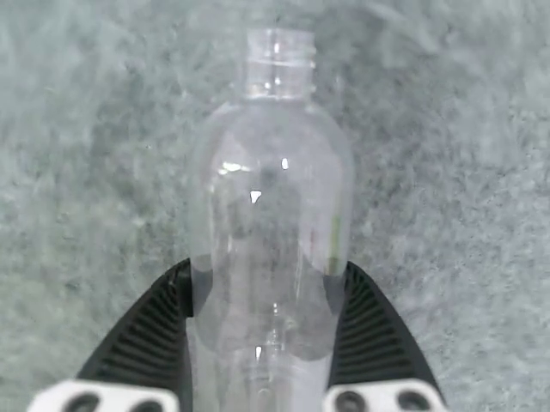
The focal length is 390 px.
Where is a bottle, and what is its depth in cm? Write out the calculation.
Pixel: (270, 216)
Edge pixels: (188, 217), (349, 226)
Size in pixels = √((349 − 188)² + (226 − 217)²) = 161 px
True size ≈ 5.6 cm
Distance = focal length × true size / size in pixels = 390 × 5.6 / 161 = 13.6 cm
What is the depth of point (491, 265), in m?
0.155
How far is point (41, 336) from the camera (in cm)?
13.6
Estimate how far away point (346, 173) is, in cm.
13.5
